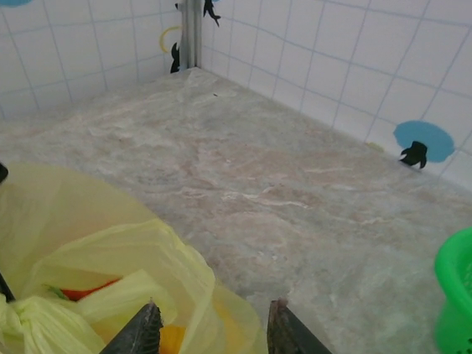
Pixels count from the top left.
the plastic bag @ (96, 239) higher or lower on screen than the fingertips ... higher
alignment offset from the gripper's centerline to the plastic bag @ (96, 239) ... left 6.5 cm / down 2.7 cm
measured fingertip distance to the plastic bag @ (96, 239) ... 10.9 cm
